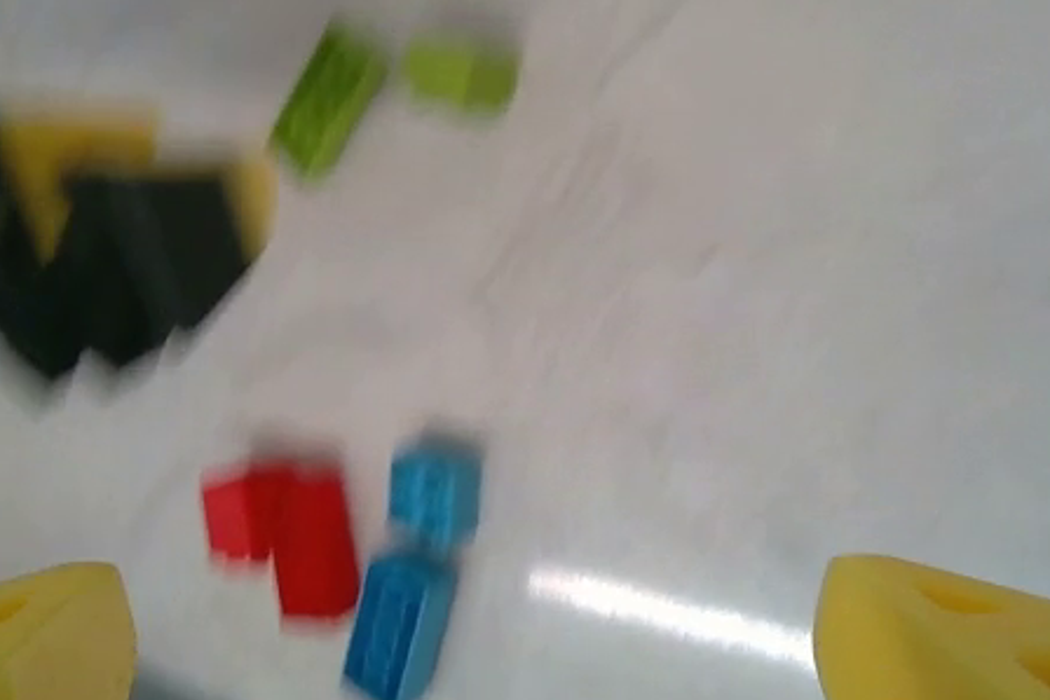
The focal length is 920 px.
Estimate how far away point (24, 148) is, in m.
0.31
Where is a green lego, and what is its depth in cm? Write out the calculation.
Location: (343, 76)
Edge pixels: (293, 166), (365, 38)
Size in the image = √((365 - 293)² + (166 - 38)²) = 147 px
Real size ≈ 6.5 cm
Depth = focal length · real size / size in the image = 920 · 6.5 / 147 = 40.7 cm
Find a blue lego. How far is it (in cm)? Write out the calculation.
Location: (406, 586)
Edge pixels: (354, 621), (440, 642)
Size in the image = √((440 - 354)² + (642 - 621)²) = 89 px
Real size ≈ 3.7 cm
Depth = focal length · real size / size in the image = 920 · 3.7 / 89 = 38.2 cm
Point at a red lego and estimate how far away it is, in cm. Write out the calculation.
Location: (317, 574)
Edge pixels: (305, 465), (322, 618)
Size in the image = √((322 - 305)² + (618 - 465)²) = 154 px
Real size ≈ 6.5 cm
Depth = focal length · real size / size in the image = 920 · 6.5 / 154 = 38.8 cm
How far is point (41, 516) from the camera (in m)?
0.56
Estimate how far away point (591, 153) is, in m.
0.33
